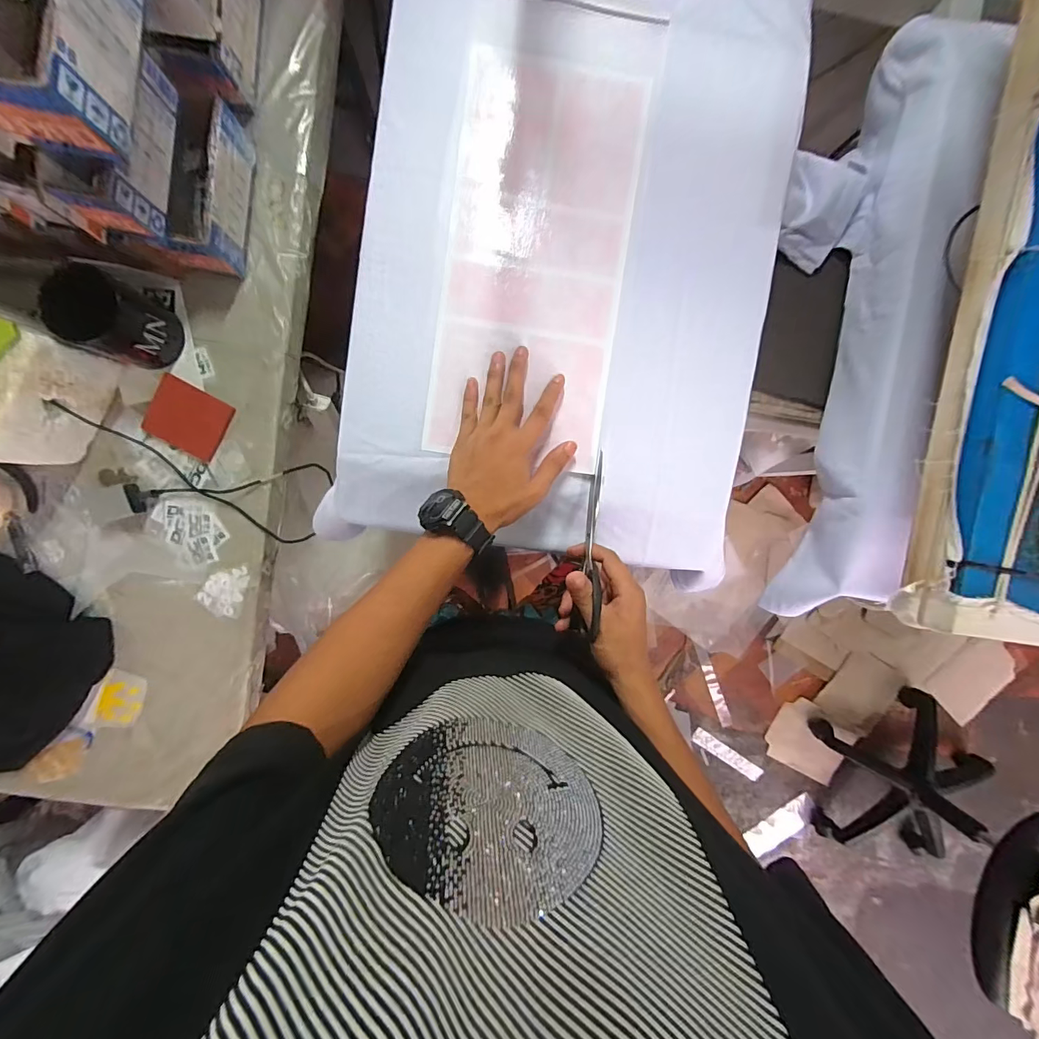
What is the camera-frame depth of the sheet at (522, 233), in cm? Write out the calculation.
Edges: (492, 46), (434, 452)
Physical span across the view ≈ 40.2 cm
Apparent span = √((492 − 434)² + (452 − 46)²) = 410 px
Focal length ≈ 450 px
Distance from the camera = focal length × physical span ÷ apparent span = 450 × 40.2 ÷ 410 = 44.1 cm
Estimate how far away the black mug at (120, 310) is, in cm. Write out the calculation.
Edges: (38, 291), (185, 343)
Physical span across the view ≈ 17.2 cm
Apparent span = √((185 − 38)² + (343 − 291)²) = 156 px
Distance from the camera = focal length × physical span ÷ apparent span = 450 × 17.2 ÷ 156 = 49.6 cm
